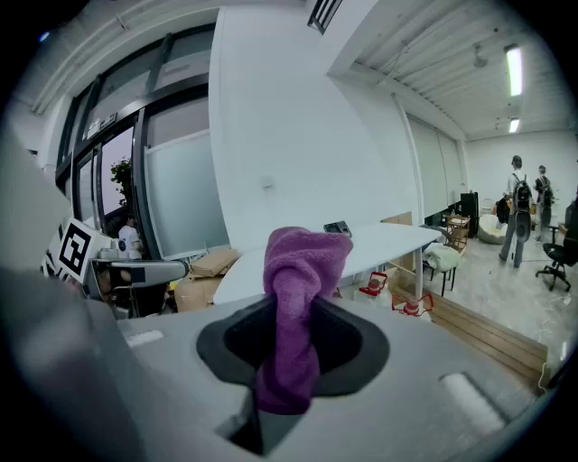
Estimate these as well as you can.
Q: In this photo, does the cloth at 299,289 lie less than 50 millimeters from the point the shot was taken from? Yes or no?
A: No
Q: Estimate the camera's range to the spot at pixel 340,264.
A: 107 millimeters or so.
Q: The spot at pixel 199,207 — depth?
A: Roughly 1228 millimeters from the viewpoint.
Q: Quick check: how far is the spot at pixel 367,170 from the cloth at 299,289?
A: Close to 1494 millimeters.
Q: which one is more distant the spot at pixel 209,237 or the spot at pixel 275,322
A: The spot at pixel 209,237 is the more distant one.
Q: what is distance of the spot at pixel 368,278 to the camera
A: I'd say 822 millimeters.
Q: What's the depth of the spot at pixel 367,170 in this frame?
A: About 1218 millimeters.
